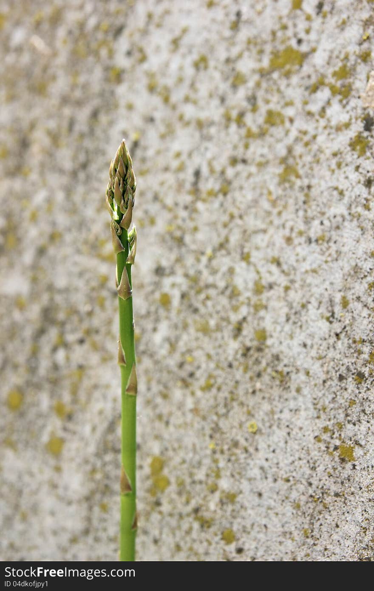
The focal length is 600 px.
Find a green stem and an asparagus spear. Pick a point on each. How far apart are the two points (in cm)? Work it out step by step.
Green stem: pixel (126, 413), depth ≈ 27.0 cm
Asparagus spear: pixel (126, 340), depth ≈ 26.0 cm
Offset across the image ≈ 3.4 cm
Depth offset = 27.0 − 26.0 = 1.0 cm
Distance = √(offset across the image² + depth offset²) = √(3.4² + 1.0²) = 3.5 cm
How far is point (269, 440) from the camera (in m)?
0.313
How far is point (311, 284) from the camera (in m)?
0.310
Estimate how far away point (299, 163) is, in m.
0.319
